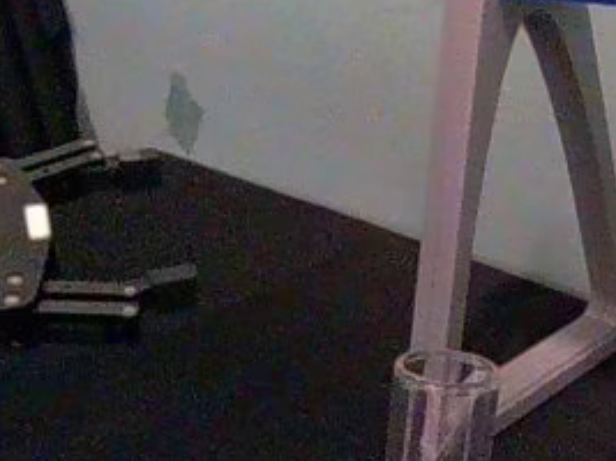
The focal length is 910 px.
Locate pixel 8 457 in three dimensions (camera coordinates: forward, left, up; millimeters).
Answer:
(464, 147, -113)

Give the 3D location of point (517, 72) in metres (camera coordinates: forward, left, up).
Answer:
(0.526, -0.123, 0.092)

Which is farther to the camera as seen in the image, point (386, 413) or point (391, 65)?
point (391, 65)

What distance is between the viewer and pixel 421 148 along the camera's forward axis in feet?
2.033

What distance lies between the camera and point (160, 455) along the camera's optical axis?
448 mm

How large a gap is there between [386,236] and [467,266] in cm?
27.9

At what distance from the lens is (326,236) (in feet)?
2.187

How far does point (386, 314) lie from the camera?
551mm

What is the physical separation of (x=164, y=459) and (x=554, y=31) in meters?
0.270

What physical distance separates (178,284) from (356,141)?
33.3 centimetres

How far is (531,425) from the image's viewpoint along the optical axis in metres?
0.428

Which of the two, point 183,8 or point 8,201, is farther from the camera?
point 183,8

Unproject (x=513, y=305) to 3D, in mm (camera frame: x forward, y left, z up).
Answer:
(538, -124, -45)

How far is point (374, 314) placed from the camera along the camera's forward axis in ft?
1.814

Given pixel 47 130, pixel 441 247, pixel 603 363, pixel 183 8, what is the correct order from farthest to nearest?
1. pixel 47 130
2. pixel 183 8
3. pixel 603 363
4. pixel 441 247

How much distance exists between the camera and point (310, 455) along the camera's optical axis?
0.432 m

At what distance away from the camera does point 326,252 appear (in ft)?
2.099

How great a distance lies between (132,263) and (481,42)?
1.248 feet

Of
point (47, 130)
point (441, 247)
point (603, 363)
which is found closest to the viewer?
point (441, 247)

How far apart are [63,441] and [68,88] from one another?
61.8 centimetres

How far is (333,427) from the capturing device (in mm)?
452

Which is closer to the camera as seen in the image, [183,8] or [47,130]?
[183,8]

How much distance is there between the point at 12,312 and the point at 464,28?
8.05 inches
